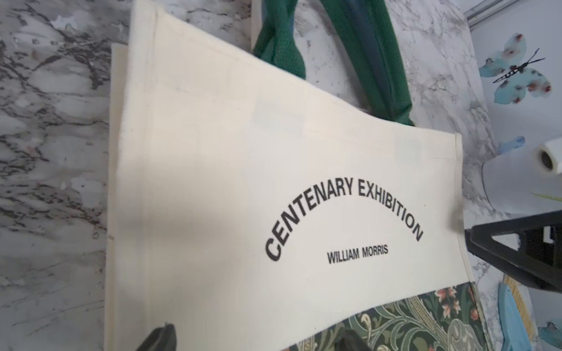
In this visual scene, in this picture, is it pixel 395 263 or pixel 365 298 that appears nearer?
pixel 365 298

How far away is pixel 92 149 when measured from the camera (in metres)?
0.142

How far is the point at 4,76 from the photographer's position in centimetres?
12.4

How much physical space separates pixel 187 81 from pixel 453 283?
0.301 m

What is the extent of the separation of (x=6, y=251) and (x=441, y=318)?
0.321 m

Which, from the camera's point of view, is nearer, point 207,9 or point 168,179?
point 168,179

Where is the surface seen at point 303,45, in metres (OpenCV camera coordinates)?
(0.020, -0.120, 0.283)

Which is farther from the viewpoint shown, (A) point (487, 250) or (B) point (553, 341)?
(B) point (553, 341)

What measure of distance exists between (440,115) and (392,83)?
231 millimetres

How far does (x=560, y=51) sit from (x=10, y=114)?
2.878ft

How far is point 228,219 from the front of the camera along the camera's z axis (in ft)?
0.476

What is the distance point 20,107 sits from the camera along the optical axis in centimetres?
12.6

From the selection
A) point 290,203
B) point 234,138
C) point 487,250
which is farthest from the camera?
point 487,250

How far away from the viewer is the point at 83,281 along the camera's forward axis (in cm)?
12.9

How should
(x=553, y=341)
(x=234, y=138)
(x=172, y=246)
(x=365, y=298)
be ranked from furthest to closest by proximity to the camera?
1. (x=553, y=341)
2. (x=365, y=298)
3. (x=234, y=138)
4. (x=172, y=246)

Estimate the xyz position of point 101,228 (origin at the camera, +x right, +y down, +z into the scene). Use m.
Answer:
(-0.095, 0.027, 0.138)

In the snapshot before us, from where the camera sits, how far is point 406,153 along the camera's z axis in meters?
0.273

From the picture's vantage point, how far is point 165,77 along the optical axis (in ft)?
0.426

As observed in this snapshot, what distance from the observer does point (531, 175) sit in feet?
1.587

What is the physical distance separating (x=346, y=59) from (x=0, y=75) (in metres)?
0.304

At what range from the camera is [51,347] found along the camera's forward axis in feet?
0.380

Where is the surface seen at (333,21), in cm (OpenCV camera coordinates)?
(5.4, -15.4, 30.9)

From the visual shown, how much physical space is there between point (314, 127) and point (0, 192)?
0.173 m
